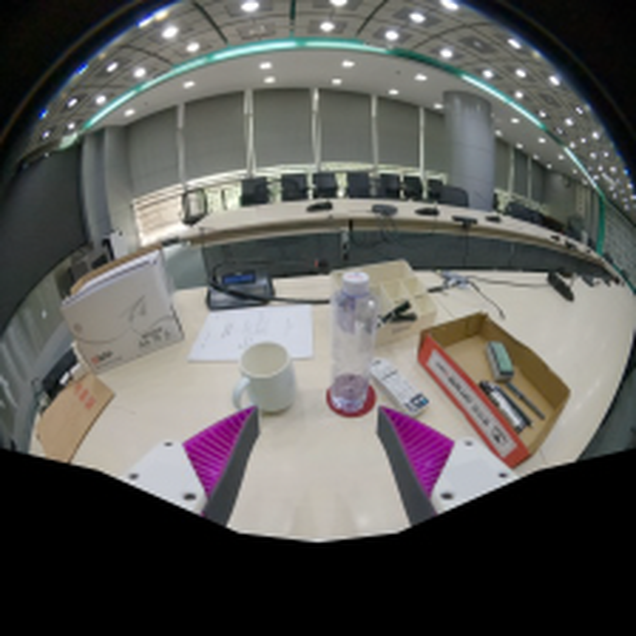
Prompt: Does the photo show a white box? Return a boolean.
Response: true

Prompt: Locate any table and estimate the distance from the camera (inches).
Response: <313, 469>, 12.4 inches

